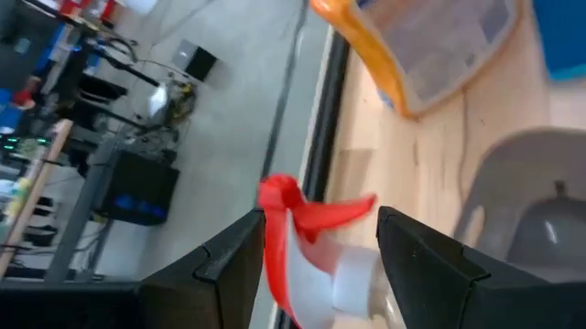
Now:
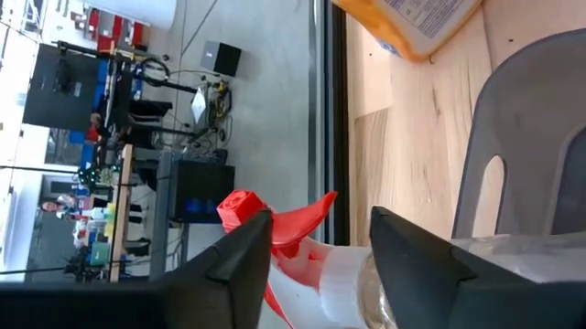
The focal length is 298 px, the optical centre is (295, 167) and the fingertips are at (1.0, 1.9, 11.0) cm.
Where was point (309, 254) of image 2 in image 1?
[326, 245]
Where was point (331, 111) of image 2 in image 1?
[322, 139]
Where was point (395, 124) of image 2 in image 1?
[377, 166]
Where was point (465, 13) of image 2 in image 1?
[452, 91]
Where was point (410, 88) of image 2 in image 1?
[396, 138]
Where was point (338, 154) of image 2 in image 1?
[319, 180]
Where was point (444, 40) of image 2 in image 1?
[432, 107]
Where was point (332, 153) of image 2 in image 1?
[315, 177]
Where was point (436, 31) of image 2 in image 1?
[428, 98]
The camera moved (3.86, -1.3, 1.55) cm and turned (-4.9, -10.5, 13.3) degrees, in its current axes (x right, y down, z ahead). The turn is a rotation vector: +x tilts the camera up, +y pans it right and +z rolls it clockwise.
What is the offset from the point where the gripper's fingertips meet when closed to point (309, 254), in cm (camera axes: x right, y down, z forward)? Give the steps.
Same point in image 1: (326, 245)
Lens distortion: small
Without the rotation = (326, 245) rotated by (4.9, 10.5, -13.3) degrees = (396, 205)
Shift in x = 396 - 309 = 87 px
Pixels from centre = 396 - 295 = 101 px
Depth = (focal length × move right - pixels from centre × move ahead) / shift = (298 × 3.86 - 101 × 1.55) / 87 = (1150.28 - 156.55) / 87 = 993.73 / 87 = 11.4 cm
Right of the camera = (x - centre x) × depth / focal length = (309 - 295) × 11.4 / 298 = 0.5 cm
Down from the camera = (y - centre y) × depth / focal length = (254 - 167) × 11.4 / 298 = 3.3 cm
From the fingertips = (right, down, depth) - fingertips = (0.5, 3.3, 11.4) - (1.0, 1.9, 11.0) = (-0.5, 1.4, 0.4) cm
Is that point where the fingertips would close? maybe
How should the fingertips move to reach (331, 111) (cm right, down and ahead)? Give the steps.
Same point in image 1: (322, 139)
Lens distortion: small
Without the rotation = (322, 139) rotated by (4.9, 10.5, -13.3) degrees = (368, 100)
Shift in x = 368 - 331 = 37 px
Pixels from centre = 368 - 295 = 73 px
Depth = (focal length × move right - pixels from centre × move ahead) / shift = (298 × 3.86 - 73 × 1.55) / 37 = (1150.28 - 113.15) / 37 = 1037.13 / 37 = 28.0 cm
Right of the camera = (x - centre x) × depth / focal length = (331 - 295) × 28.0 / 298 = 3.4 cm
Down from the camera = (y - centre y) × depth / focal length = (111 - 167) × 28.0 / 298 = -5.3 cm
From the fingertips = (right, down, depth) - fingertips = (3.4, -5.3, 28.0) - (1.0, 1.9, 11.0) = (2.4, -7.2, 17.0) cm
Is that point where the fingertips would close? no
